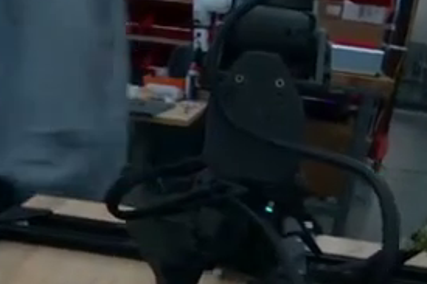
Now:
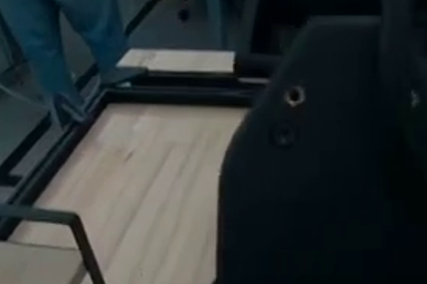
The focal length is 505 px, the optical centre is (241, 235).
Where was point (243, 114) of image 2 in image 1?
[146, 266]
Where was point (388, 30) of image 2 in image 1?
moved
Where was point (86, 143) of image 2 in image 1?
out of view
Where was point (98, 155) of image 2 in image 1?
out of view
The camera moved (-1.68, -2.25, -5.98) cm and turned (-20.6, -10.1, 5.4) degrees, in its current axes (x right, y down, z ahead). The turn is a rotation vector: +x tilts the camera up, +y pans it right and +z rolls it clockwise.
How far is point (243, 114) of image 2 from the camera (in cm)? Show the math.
Same point in image 1: (146, 266)
Lens distortion: small
With the camera's turn undone = (146, 266) rotated by (20.6, 10.1, -5.4) degrees = (230, 86)
Parallax in y = 86 - 114 = -28 px
Pixels from centre = 86 - 235 = -149 px
Depth = (focal length * move down - pixels from centre * move ahead) / parallax = (505 * (-2.25) - (-149) * (-5.98)) / (-28) = (-1136.25 - 891.02) / (-28) = -2027.27 / (-28) = 72.4 cm
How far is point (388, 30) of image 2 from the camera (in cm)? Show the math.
Same point in image 1: it moved, so can't triangulate
Estimated depth: about 10.3 cm
